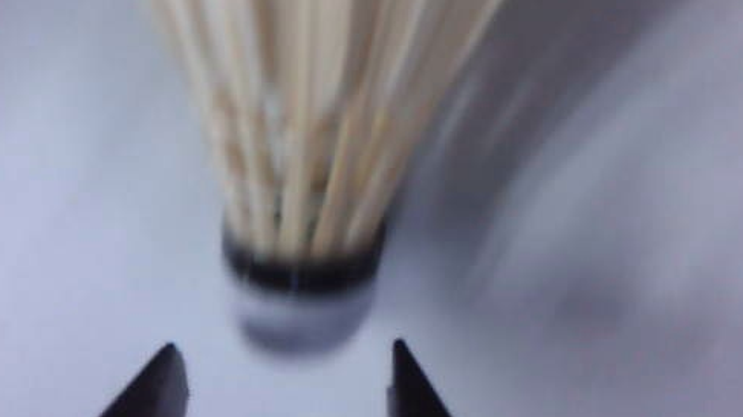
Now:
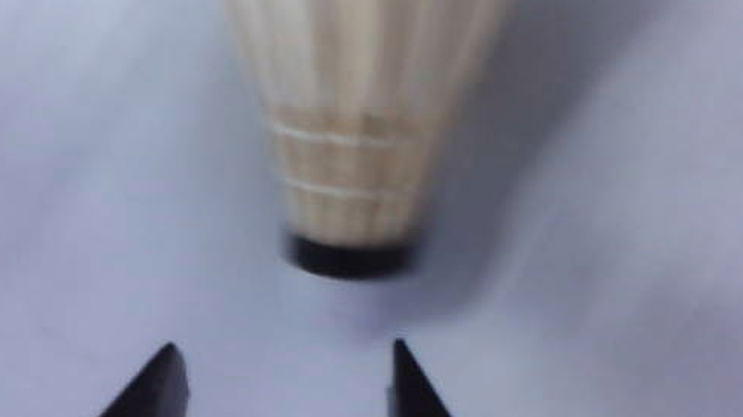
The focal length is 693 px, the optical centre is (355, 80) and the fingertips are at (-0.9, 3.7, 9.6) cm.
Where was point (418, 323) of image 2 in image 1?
[381, 328]
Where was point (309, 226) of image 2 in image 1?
[255, 239]
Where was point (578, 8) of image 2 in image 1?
out of view
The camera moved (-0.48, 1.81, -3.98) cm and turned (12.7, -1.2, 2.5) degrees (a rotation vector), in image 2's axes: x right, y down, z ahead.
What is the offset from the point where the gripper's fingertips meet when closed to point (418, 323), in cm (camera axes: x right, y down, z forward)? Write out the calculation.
Same point in image 1: (381, 328)
Lens distortion: small
With the camera's turn undone = (381, 328) rotated by (-12.7, 1.2, -2.5) degrees = (415, 518)
Disparity in y = 518 − 323 = 195 px
Pixels from centre = 518 − 80 = 438 px
Depth = (focal length × move down − pixels from centre × move ahead) ÷ disparity = (693 × 1.81 − 438 × (-3.98)) ÷ 195 = (1254.33 − (-1743.24)) ÷ 195 = 2997.57 ÷ 195 = 15.4 cm
Right of the camera = (x − centre x) × depth ÷ focal length = (418 − 355) × 15.4 ÷ 693 = 1.4 cm
Down from the camera = (y − centre y) × depth ÷ focal length = (323 − 80) × 15.4 ÷ 693 = 5.4 cm
From the fingertips = (right, down, depth) − fingertips = (1.4, 5.4, 15.4) − (-0.9, 3.7, 9.6) = (2.3, 1.7, 5.8) cm
Is that point where the fingertips would close? no
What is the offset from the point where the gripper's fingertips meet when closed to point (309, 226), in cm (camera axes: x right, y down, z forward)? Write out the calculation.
Same point in image 1: (255, 239)
Lens distortion: small
With the camera's turn undone = (255, 239) rotated by (-12.7, 1.2, -2.5) degrees = (273, 416)
Disparity in y = 416 − 226 = 190 px
Pixels from centre = 416 − 80 = 336 px
Depth = (focal length × move down − pixels from centre × move ahead) ÷ disparity = (693 × 1.81 − 336 × (-3.98)) ÷ 190 = (1254.33 − (-1337.28)) ÷ 190 = 2591.61 ÷ 190 = 13.6 cm
Right of the camera = (x − centre x) × depth ÷ focal length = (309 − 355) × 13.6 ÷ 693 = -0.9 cm
Down from the camera = (y − centre y) × depth ÷ focal length = (226 − 80) × 13.6 ÷ 693 = 2.9 cm
From the fingertips = (right, down, depth) − fingertips = (-0.9, 2.9, 13.6) − (-0.9, 3.7, 9.6) = (0.0, -0.8, 4.0) cm
Is that point where the fingertips would close? no
